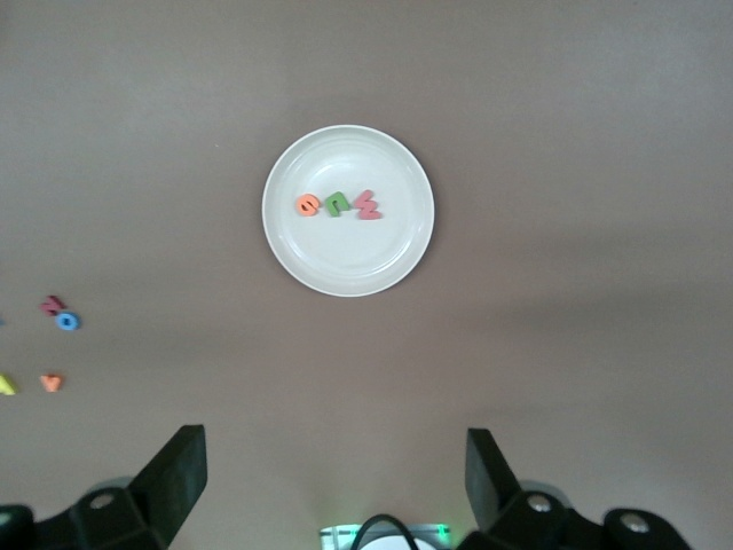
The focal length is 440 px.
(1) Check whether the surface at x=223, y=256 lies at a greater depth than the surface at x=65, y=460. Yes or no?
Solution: No.
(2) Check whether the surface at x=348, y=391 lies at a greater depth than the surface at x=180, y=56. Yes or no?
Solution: Yes.
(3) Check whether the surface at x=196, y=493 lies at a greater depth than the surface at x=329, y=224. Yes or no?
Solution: No.
